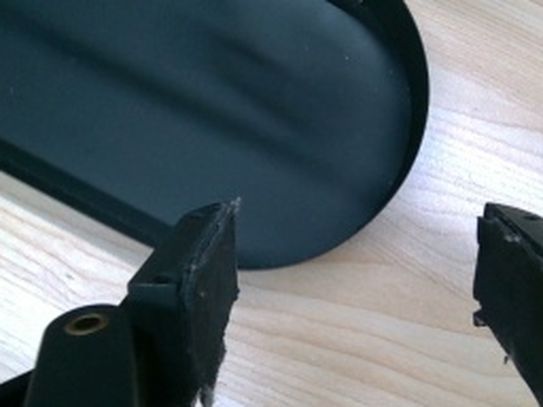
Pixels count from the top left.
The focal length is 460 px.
Q1. does the spot at column 196, row 147 sit further than 50 centimeters away from the lens
A1. No

Q2. Find the distance between the spot at column 465, row 124 and the camera. Measure in cm.
A2. 21.5 centimeters

Q3. Checking: how far is the spot at column 416, row 18 from my camera right now? Measure in cm.
A3. 22.6 centimeters

Q4. How far away does the spot at column 225, row 168 sit from the point where this was shot? Measure in cm.
A4. 21.9 centimeters

Q5. Let me know the depth of the spot at column 293, row 138. Measure in cm.
A5. 21.8 centimeters

Q6. So how far away from us is the spot at column 124, row 261 in this picture? Measure in cm.
A6. 21.8 centimeters

Q7. Say the depth of the spot at column 355, row 134. Measure in cm.
A7. 21.6 centimeters

